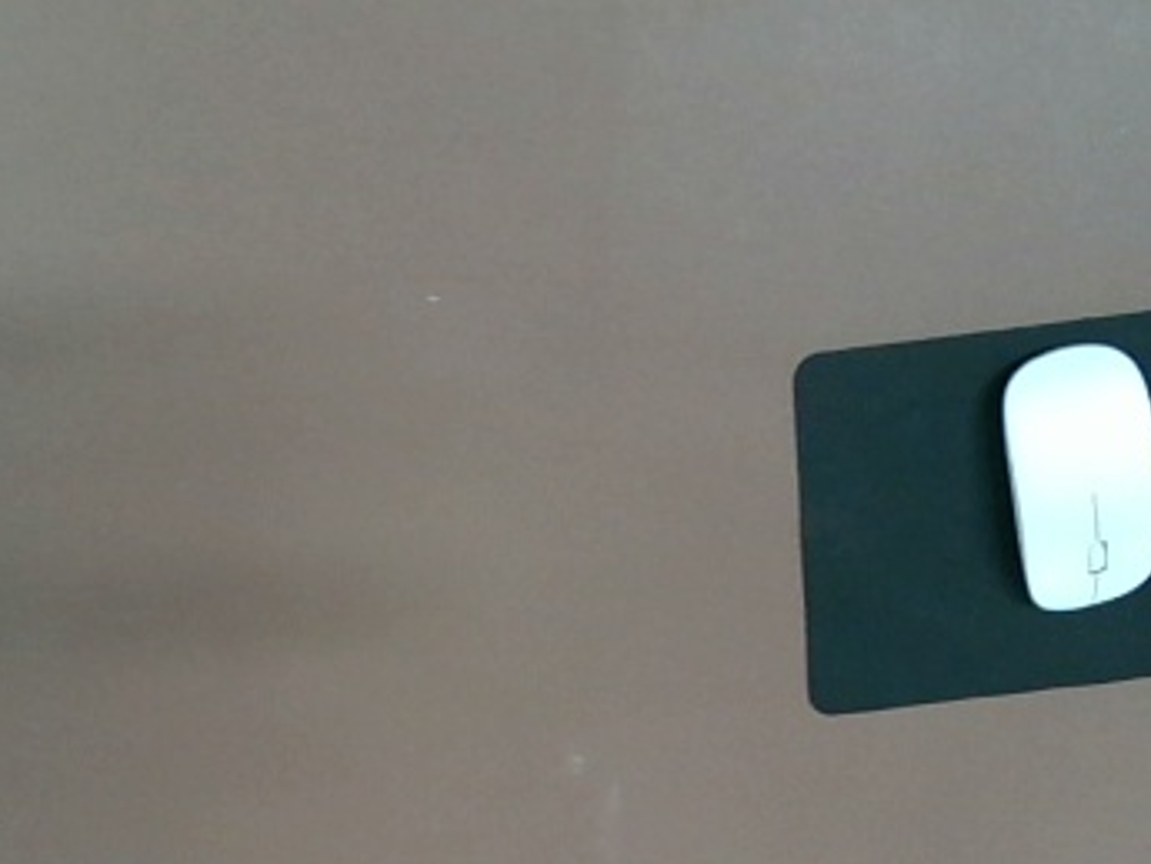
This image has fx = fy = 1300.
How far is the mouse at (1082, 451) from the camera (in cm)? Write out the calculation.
Physical size ~ 10.8 cm
Edge pixels: (1070, 348), (1102, 603)
Size in the image = sqrt((1102 - 1070)**2 + (603 - 348)**2) = 257 px
Distance = focal length * physical size / size in the image = 1300 * 10.8 / 257 = 54.6 cm
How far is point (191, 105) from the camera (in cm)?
48.2
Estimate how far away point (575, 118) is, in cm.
48.5
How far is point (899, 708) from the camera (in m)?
0.576
